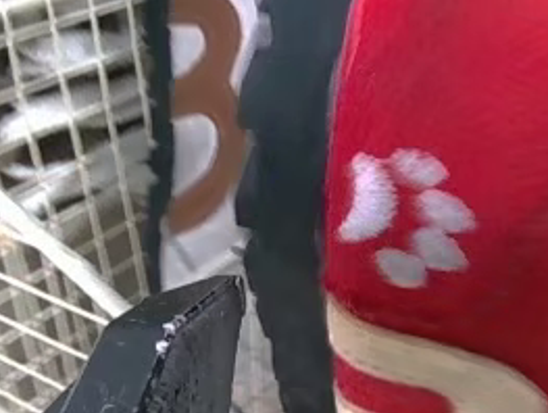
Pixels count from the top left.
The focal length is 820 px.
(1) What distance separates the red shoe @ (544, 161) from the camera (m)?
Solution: about 0.087 meters
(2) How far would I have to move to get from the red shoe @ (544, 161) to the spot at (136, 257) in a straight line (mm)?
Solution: about 194 millimeters
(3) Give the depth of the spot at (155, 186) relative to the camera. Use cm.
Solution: about 25.7 centimeters
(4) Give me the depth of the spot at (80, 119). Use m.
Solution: about 0.235 meters
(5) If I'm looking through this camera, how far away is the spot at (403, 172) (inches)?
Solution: about 3.6 inches
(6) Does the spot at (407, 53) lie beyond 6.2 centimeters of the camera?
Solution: yes
